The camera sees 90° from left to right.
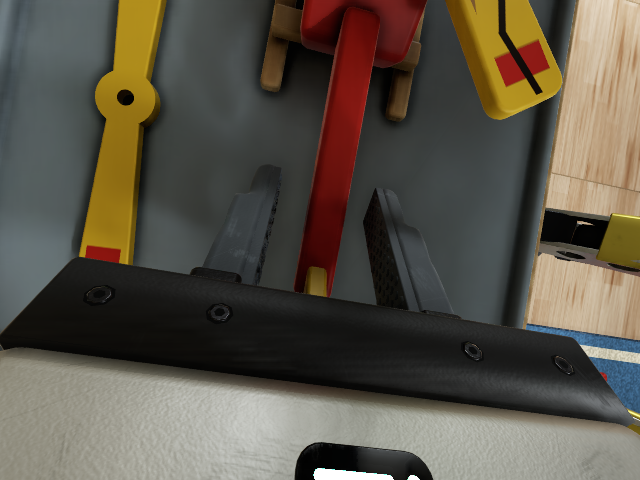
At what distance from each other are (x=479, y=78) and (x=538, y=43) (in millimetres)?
22

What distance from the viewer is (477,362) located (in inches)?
2.49

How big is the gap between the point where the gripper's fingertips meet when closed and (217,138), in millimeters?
89

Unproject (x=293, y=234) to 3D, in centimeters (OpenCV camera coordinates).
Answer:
(-1.7, -0.3, 20.3)

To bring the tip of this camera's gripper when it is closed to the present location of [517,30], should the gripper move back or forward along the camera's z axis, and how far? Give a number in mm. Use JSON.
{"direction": "back", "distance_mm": 42}

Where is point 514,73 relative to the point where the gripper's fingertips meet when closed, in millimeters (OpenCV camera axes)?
(64, -36, -42)

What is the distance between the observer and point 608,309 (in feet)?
3.469

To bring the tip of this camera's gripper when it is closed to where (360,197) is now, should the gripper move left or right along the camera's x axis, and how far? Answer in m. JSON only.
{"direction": "right", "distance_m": 0.024}

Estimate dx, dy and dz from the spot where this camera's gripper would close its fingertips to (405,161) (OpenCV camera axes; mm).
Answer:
(54, -31, 60)

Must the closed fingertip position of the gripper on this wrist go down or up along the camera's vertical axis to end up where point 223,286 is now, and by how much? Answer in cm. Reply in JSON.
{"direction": "down", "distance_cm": 3.0}

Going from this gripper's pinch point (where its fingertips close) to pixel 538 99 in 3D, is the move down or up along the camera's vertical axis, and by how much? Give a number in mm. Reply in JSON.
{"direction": "up", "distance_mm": 28}

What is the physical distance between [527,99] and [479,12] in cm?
3.3

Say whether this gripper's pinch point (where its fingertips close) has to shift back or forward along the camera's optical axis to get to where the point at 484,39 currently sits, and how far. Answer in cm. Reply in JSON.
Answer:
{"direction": "back", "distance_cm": 4.3}

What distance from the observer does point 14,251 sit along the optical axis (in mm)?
183

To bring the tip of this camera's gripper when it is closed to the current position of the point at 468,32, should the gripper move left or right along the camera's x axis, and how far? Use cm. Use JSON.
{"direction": "right", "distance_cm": 4.8}

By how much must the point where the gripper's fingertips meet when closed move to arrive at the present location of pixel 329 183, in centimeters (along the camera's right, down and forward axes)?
(0.2, -0.3, -1.8)

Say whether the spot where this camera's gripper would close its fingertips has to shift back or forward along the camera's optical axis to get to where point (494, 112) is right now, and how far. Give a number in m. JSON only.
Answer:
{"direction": "back", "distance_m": 0.038}

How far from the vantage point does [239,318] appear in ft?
0.194

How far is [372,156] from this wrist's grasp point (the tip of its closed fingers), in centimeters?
7.3
